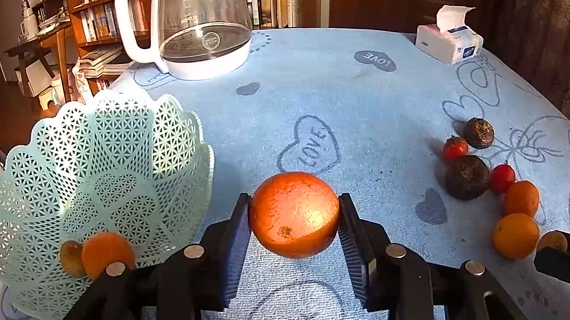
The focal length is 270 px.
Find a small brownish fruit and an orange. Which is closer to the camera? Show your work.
Small brownish fruit: at (478, 132), depth ≈ 24.4 cm
Orange: at (294, 209), depth ≈ 10.1 cm
Comparison: 10.1 < 24.4
Closer: orange
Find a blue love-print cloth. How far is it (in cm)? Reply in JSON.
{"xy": [357, 109], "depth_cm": 30.2}
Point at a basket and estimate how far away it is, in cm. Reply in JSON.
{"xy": [124, 164], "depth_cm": 22.0}
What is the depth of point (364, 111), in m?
0.30
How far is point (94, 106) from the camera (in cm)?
21.3
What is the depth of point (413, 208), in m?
0.20
